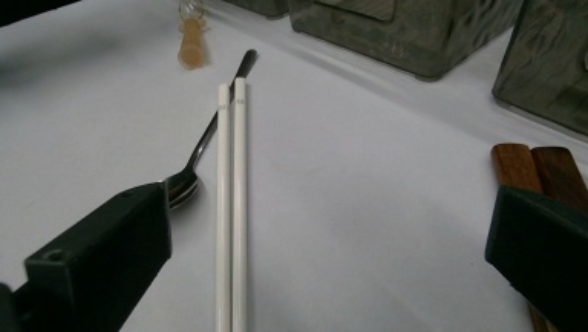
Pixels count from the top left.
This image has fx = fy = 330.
[request] How much distance separates the camera from pixel (294, 156)?
[reply] 18.8 cm
[request] Is pixel (345, 159) more remote from the camera than pixel (173, 266)?
[reply] yes
[request] How far would I have to move to get from pixel (345, 159) to pixel (294, 156) in a straight line?
[reply] 2.8 cm
[request] Distance of pixel (204, 196) from the lens?
[reply] 17.8 cm
[request] What's the camera depth reading for pixel (391, 130)?
[reply] 19.1 cm
[request] If you measured from the camera, would pixel (212, 218) or pixel (435, 265) be closer?
[reply] pixel (435, 265)
[request] Not the pixel distance, the real one: how far is pixel (391, 130) from pixel (204, 196)?
[reply] 11.1 cm
